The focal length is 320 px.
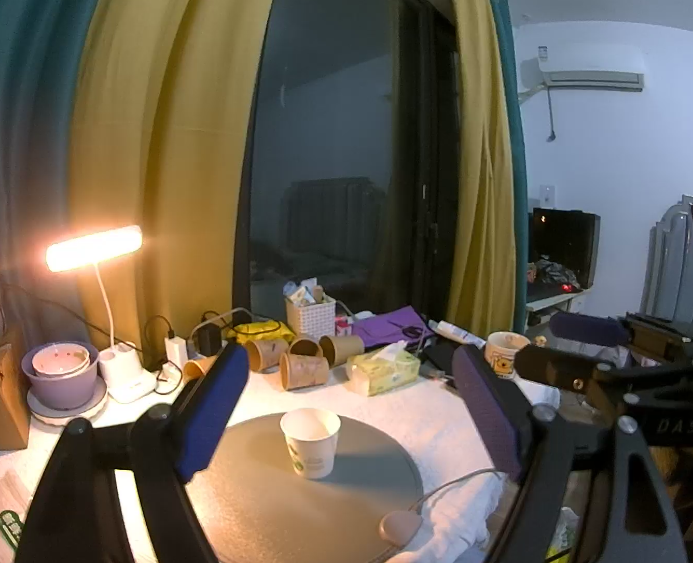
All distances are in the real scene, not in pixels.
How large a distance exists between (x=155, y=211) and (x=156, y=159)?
104 mm

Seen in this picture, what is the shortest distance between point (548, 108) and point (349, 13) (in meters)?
1.689

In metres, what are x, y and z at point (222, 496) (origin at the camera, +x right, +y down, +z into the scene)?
(-0.156, 0.275, 0.314)

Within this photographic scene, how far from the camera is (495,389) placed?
0.308ft

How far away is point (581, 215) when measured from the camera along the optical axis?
153.2cm

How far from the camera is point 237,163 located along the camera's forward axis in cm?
64.1

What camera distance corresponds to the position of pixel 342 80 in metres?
0.990

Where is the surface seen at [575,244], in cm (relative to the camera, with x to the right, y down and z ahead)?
(140.1, -21.1, 157.2)

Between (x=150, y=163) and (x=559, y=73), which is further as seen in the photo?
(x=559, y=73)

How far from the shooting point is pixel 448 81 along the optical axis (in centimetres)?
120.2

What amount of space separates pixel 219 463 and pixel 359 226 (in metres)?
0.962

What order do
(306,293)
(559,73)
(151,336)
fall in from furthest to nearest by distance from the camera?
(559,73)
(306,293)
(151,336)

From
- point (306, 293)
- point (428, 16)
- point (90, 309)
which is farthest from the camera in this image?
point (428, 16)

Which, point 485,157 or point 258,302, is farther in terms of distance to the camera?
point 485,157

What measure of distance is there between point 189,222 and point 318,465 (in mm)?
505

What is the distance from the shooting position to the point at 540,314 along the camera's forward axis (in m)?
1.340

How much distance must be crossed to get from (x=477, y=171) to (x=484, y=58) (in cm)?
56.2

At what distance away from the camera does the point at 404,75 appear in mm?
1186

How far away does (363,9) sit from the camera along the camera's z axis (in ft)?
3.165

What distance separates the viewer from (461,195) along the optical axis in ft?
3.922

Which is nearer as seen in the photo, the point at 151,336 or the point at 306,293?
the point at 151,336

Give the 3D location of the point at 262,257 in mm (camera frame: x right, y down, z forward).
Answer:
(-246, -70, 914)

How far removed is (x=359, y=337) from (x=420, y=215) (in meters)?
0.778
